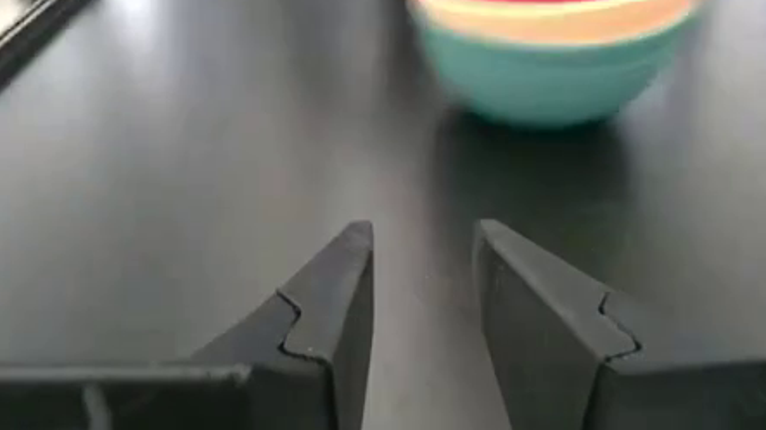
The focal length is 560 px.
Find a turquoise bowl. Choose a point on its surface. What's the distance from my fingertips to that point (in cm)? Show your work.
Where the fingertips would meet: pixel (426, 250), depth ≈ 11.0 cm
Turquoise bowl: pixel (529, 85), depth ≈ 28.5 cm
Forward = object depth - fingertip depth = 28.5 - 11.0 = 17.5 cm
Right of the fingertips ≈ 6.9 cm
Down from the fingertips ≈ -5.3 cm
Distance = √(forward² + right² + down²) = √(17.5² + 6.9² + (-5.3)²) = 19.5 cm
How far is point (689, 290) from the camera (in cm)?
22.8
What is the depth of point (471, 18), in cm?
27.3
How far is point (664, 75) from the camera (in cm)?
36.1
